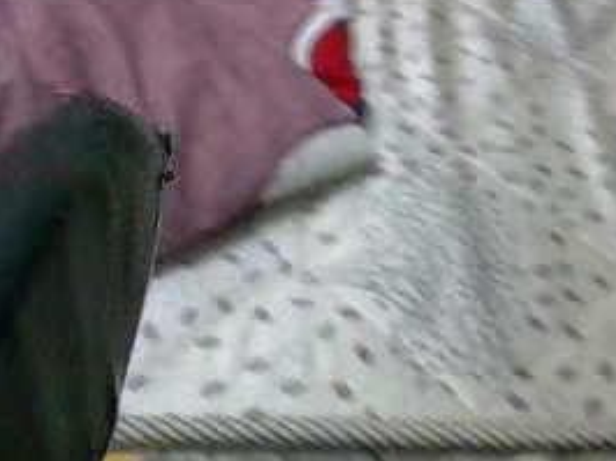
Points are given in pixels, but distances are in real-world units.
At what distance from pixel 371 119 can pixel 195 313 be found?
132 millimetres

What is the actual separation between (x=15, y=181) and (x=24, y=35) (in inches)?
11.60

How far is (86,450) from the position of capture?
86mm

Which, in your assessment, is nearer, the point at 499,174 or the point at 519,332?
the point at 519,332

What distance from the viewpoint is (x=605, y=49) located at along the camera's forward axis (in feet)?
1.610

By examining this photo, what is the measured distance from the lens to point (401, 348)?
365mm

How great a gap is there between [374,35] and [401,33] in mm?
15

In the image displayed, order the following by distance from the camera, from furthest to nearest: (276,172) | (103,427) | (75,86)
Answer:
(276,172) > (75,86) > (103,427)

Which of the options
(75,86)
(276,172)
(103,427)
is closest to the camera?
(103,427)

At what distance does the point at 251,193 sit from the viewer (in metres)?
0.386

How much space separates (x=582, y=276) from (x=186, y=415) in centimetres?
16.8

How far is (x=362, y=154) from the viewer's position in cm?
41.7

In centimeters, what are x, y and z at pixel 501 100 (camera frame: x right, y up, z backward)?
(9.6, 6.4, -45.9)

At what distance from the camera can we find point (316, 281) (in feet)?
1.259

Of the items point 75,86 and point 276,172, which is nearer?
point 75,86

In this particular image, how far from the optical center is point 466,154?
434mm

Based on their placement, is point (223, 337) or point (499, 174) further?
point (499, 174)

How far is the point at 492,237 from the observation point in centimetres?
40.2

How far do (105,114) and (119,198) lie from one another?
1.0 cm

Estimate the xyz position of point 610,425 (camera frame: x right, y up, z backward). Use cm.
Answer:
(11.0, -7.0, -34.6)

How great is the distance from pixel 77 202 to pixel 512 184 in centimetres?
36.3

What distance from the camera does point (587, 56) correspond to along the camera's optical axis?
485mm

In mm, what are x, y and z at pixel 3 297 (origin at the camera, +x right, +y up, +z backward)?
(-20, -4, -68)
